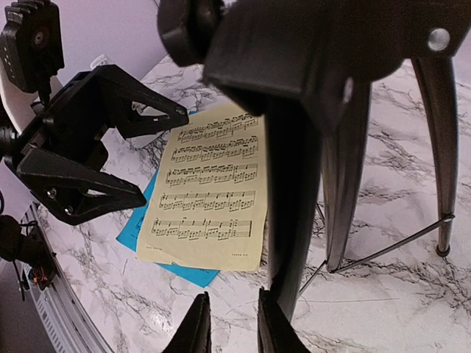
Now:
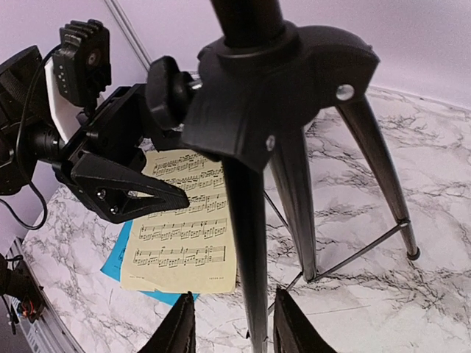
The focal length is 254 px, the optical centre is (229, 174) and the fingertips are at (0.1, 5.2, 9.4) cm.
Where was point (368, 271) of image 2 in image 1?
[400, 261]
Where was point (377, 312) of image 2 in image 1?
[405, 306]
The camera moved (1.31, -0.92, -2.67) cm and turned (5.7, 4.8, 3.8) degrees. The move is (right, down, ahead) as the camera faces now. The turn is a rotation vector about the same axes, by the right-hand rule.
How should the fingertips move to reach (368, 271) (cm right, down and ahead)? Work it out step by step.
In image 1: (400, 261)
Lens distortion: too large to triangulate
Estimated depth ≈ 27.7 cm
Right of the camera ≈ 17.9 cm
Down from the camera ≈ 12.5 cm
From the fingertips = (right, down, depth) − fingertips = (17.9, 12.5, 27.7) − (0.1, 5.2, 9.4) = (17.8, 7.3, 18.3) cm
If I closed now, would that point be between the fingertips? no
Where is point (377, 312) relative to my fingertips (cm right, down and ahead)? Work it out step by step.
In image 1: (405, 306)
Lens distortion: too large to triangulate
Estimated depth ≈ 24.3 cm
Right of the camera ≈ 18.1 cm
Down from the camera ≈ 16.8 cm
From the fingertips = (right, down, depth) − fingertips = (18.1, 16.8, 24.3) − (0.1, 5.2, 9.4) = (18.0, 11.6, 14.9) cm
If I closed now, would that point be between the fingertips? no
